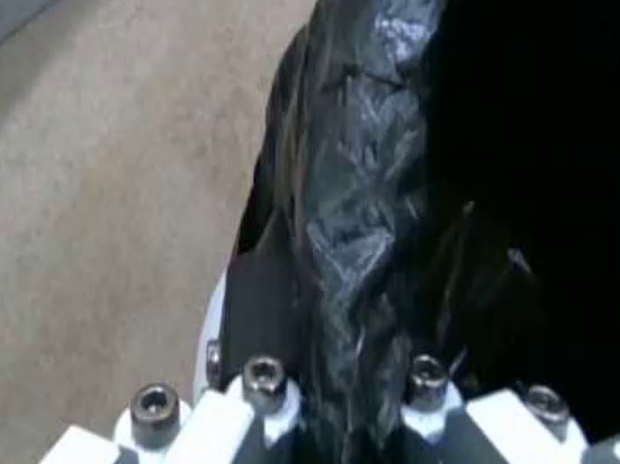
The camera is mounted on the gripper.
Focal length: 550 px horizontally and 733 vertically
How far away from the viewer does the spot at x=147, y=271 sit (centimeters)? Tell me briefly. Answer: 51.7 cm or so.
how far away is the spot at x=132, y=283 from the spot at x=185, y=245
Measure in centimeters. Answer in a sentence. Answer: I'd say 5.9 cm.
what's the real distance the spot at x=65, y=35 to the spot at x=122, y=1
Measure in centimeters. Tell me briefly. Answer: roughly 7.9 cm
